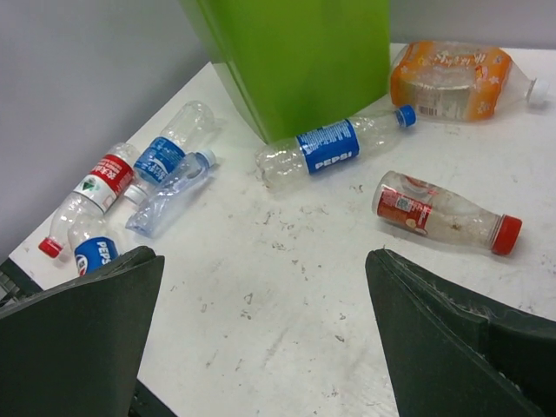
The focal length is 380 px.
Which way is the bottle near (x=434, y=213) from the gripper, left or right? right
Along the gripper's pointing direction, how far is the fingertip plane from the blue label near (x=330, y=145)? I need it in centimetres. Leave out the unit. 31.6
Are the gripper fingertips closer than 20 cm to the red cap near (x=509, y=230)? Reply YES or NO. NO.
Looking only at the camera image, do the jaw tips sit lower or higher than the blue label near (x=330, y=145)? Lower.
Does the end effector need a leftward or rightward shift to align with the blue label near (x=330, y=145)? right
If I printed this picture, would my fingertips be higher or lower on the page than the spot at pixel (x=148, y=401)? Higher.
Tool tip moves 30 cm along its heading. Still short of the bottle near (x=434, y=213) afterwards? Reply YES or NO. NO.
